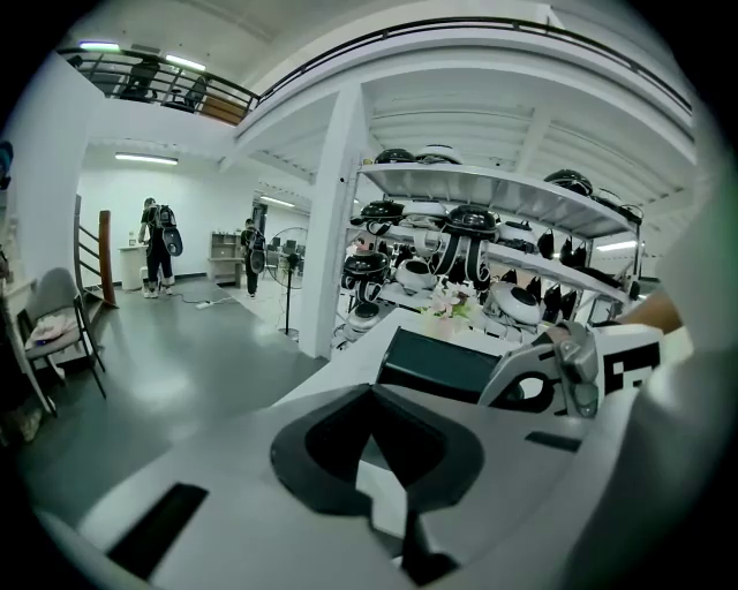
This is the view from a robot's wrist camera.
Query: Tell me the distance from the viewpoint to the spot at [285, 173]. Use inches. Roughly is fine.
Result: 120 in or so.
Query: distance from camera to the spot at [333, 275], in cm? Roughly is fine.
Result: Maybe 133 cm.
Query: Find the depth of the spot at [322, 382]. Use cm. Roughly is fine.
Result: Maybe 30 cm.
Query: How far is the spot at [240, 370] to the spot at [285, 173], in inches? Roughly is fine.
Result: 149 in or so.
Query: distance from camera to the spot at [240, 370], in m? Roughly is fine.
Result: Depth: 1.12 m.
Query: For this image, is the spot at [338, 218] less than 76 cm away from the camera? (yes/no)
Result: No.
